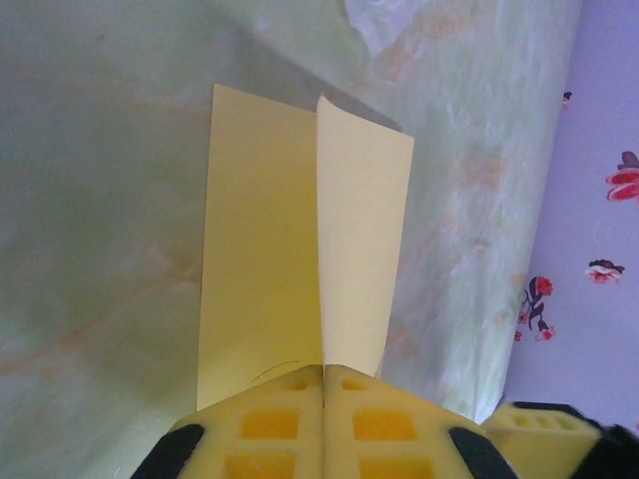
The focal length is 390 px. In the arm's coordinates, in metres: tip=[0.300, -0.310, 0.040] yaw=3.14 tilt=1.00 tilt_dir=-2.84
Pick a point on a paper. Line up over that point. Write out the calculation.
Paper: pixel (300, 249)
Spot straight below the gripper: (248, 332)
Error right in the image ≈ 0.022 m
Error up in the image ≈ 0.019 m
Image right, in the arm's axes = (cos(yaw), sin(yaw)) = (cos(3.14), sin(3.14)) = (-1.000, 0.002)
Image up, in the arm's axes = (-sin(yaw), cos(yaw)) = (-0.002, -1.000)
Move = error right × image right + error up × image up = 0.022 × (-1.000, 0.002) + 0.019 × (-0.002, -1.000) = (-0.022, -0.019) m
New position = tip + move = (0.300, -0.310) + (-0.022, -0.019) = (0.278, -0.329) m
Distance to move = √((-0.022)² + (-0.019)²) = 0.029 m
Lined up before moving (within 0.02 m)? 0.029 ≥ 0.02, so no
